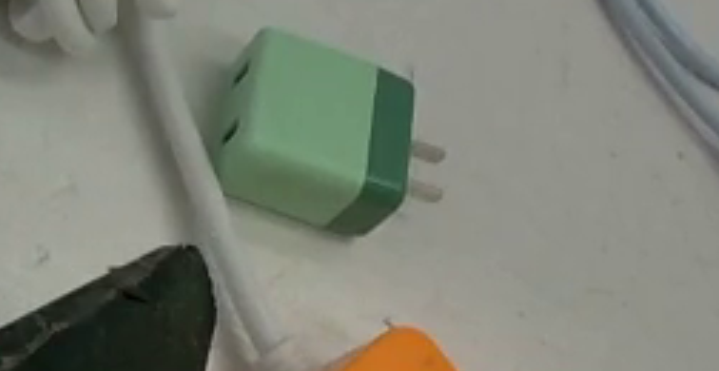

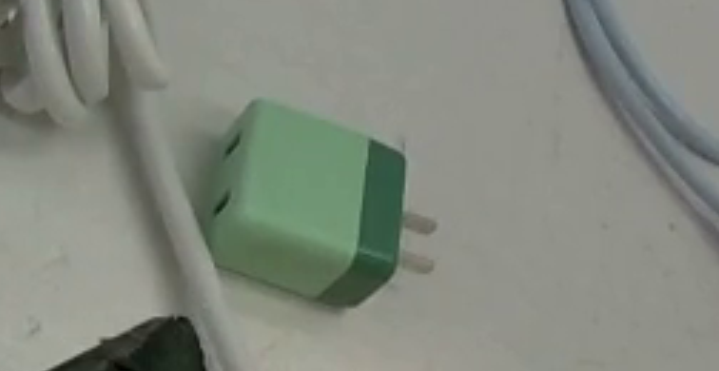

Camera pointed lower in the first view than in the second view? yes
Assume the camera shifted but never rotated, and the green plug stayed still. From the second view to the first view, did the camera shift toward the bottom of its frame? yes
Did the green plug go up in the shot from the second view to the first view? yes
